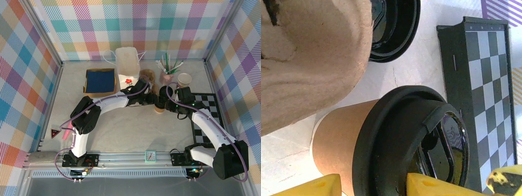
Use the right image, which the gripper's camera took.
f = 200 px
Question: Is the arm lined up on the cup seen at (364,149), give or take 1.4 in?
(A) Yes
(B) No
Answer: A

